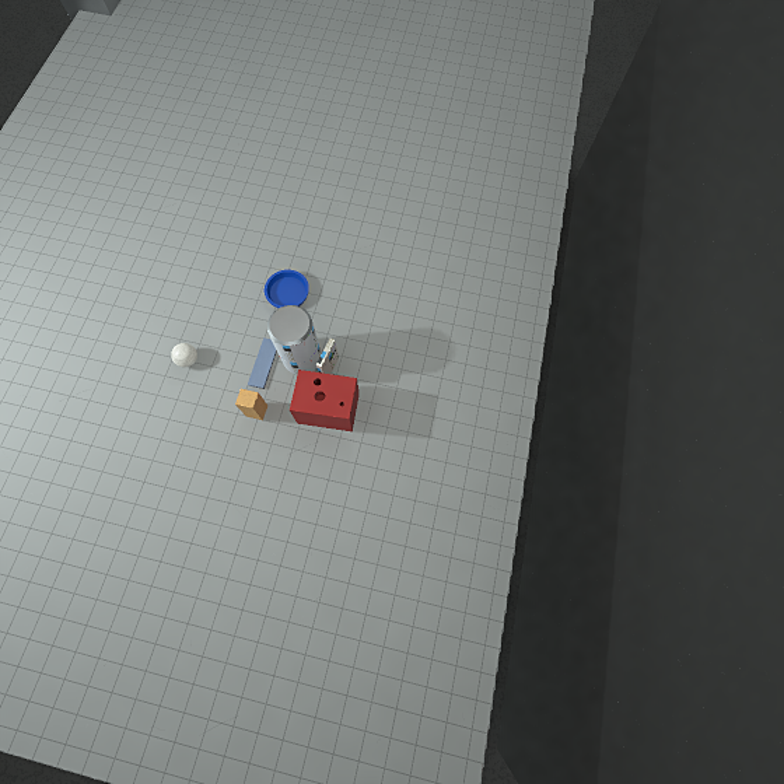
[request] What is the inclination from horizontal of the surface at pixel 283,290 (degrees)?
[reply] 0°
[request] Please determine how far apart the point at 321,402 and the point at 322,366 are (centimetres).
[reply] 6 centimeters
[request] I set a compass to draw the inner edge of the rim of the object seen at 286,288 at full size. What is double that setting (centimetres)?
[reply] 7 centimeters
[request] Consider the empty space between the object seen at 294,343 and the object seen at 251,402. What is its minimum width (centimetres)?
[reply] 7 centimeters
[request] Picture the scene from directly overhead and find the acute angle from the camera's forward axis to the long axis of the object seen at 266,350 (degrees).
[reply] 11°
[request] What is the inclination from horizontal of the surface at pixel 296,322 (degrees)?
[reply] 0°
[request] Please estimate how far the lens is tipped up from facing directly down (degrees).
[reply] 20°
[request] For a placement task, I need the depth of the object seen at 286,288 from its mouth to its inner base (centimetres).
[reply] 1 centimeter
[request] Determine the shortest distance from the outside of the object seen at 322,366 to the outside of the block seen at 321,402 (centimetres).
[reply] 1 centimeter
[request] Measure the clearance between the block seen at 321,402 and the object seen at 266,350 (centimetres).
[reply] 6 centimeters
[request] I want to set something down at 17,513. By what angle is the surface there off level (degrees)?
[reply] 0°
